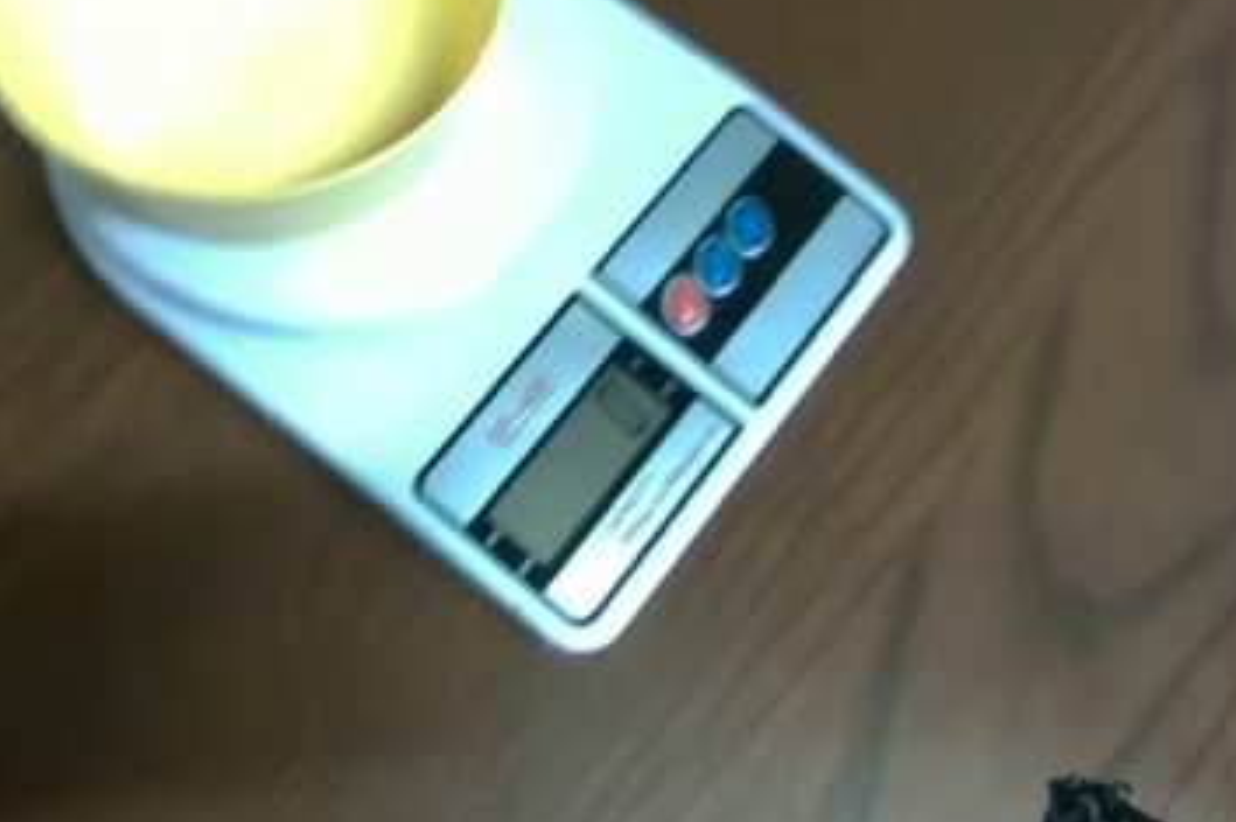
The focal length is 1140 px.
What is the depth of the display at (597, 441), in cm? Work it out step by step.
Physical span ~ 5.2 cm
Edges: (516, 543), (643, 385)
Span in the image = sqrt((643 - 516)**2 + (543 - 385)**2) = 203 px
Distance = focal length * physical span / span in the image = 1140 * 5.2 / 203 = 29.2 cm
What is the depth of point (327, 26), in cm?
29.0
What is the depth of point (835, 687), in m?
0.29
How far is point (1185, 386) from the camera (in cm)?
31.3
